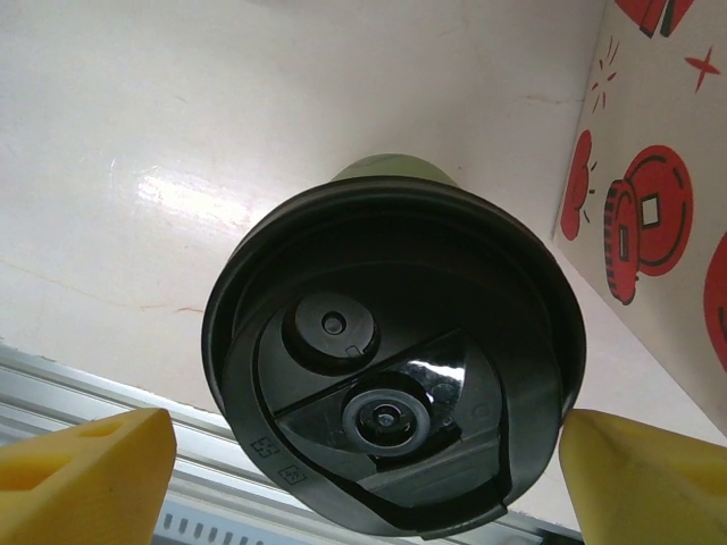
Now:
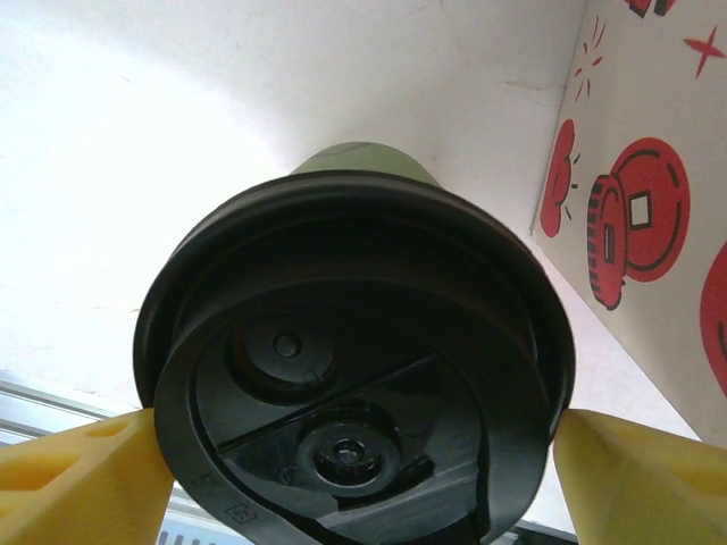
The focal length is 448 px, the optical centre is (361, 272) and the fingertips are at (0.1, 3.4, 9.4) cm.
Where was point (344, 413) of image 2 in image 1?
[382, 381]
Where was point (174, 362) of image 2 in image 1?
[241, 337]
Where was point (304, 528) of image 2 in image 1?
[348, 489]
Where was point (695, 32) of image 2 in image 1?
[695, 51]
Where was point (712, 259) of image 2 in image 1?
[713, 251]
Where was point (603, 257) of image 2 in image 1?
[619, 255]
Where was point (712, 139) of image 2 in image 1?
[710, 145]
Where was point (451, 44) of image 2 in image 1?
[475, 63]
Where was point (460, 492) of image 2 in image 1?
[484, 456]
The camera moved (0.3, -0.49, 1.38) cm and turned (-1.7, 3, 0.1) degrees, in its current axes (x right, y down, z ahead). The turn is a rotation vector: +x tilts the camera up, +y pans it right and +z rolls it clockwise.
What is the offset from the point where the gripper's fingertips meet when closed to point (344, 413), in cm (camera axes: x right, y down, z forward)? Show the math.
In image 1: (382, 381)
Lens distortion: small
Corrected for the turn = (382, 381) rotated by (1.7, -3, -0.1) degrees = (359, 367)
Parallax in y = 367 - 413 = -46 px
Pixels from centre = 367 - 272 = 95 px
Depth = (focal length * move down - pixels from centre * move ahead) / parallax = (448 * (-0.49) - 95 * 1.38) / (-46) = (-219.52 - 131.1) / (-46) = -350.62 / (-46) = 7.6 cm
Right of the camera = (x - centre x) * depth / focal length = (344 - 361) * 7.6 / 448 = -0.3 cm
Down from the camera = (y - centre y) * depth / focal length = (413 - 272) * 7.6 / 448 = 2.4 cm
From the fingertips = (right, down, depth) - fingertips = (-0.3, 2.4, 7.6) - (0.1, 3.4, 9.4) = (-0.4, -1.0, -1.8) cm
Would closing now pinch that exact spot? maybe
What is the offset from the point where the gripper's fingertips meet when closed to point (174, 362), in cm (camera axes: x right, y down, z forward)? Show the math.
In image 1: (241, 337)
Lens distortion: small
Corrected for the turn = (241, 337) rotated by (1.7, -3, -0.1) degrees = (216, 325)
Parallax in x = 216 - 174 = 42 px
Pixels from centre = 216 - 361 = -145 px
Depth = (focal length * move right - pixels from centre * move ahead) / parallax = (448 * 0.3 - (-145) * 1.38) / 42 = (134.4 - (-200.1)) / 42 = 334.5 / 42 = 8.0 cm
Right of the camera = (x - centre x) * depth / focal length = (174 - 361) * 8.0 / 448 = -3.3 cm
Down from the camera = (y - centre y) * depth / focal length = (362 - 272) * 8.0 / 448 = 1.6 cm
From the fingertips = (right, down, depth) - fingertips = (-3.3, 1.6, 8.0) - (0.1, 3.4, 9.4) = (-3.4, -1.8, -1.4) cm
Would closing now pinch that exact spot? no
